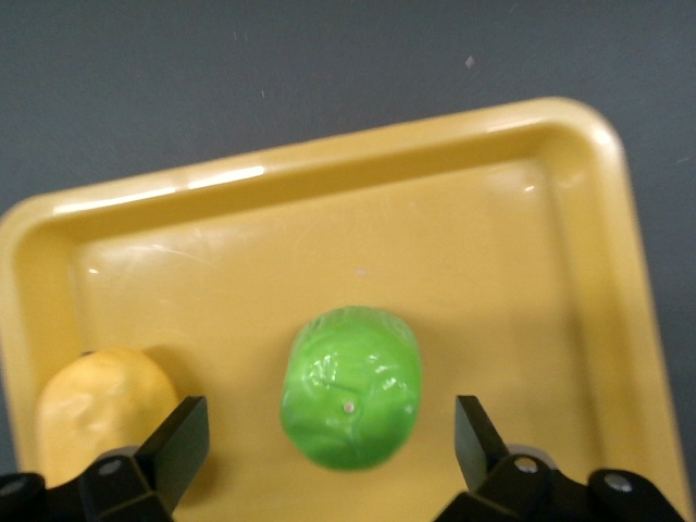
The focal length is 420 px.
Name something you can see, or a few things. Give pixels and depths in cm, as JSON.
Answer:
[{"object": "tray", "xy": [489, 218], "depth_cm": 23.9}, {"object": "apple", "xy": [350, 387], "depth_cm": 16.7}, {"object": "potato", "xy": [103, 408], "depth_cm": 18.5}]

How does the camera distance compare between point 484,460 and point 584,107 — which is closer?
point 484,460

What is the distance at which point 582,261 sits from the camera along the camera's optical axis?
23.4 centimetres

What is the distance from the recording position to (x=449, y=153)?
22.9cm

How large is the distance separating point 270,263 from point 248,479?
124mm

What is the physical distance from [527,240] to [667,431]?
118 mm

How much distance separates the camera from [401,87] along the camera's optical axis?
0.24 meters

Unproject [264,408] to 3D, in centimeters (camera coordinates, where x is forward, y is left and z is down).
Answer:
(24.0, 4.9, 8.3)

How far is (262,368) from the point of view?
0.789ft

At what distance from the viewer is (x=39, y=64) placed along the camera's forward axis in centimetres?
24.5

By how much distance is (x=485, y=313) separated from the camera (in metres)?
0.24

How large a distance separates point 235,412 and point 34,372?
10.2cm

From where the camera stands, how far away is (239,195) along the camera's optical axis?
23.1 centimetres

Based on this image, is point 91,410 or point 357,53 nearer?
point 91,410

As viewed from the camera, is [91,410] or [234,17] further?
[234,17]

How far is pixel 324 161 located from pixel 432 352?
0.400 ft

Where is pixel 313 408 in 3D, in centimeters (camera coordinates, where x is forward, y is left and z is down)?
(16.8, 1.5, 5.8)

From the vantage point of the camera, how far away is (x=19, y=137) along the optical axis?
9.63 inches
